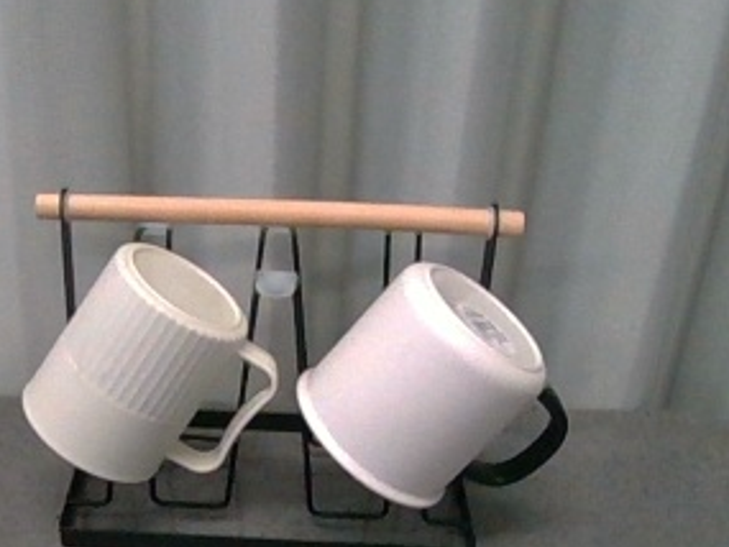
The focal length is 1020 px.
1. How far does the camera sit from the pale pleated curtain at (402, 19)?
About 64.8 cm.
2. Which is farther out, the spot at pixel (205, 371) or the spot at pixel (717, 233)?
The spot at pixel (717, 233).
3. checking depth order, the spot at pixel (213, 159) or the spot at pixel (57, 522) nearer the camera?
The spot at pixel (57, 522).
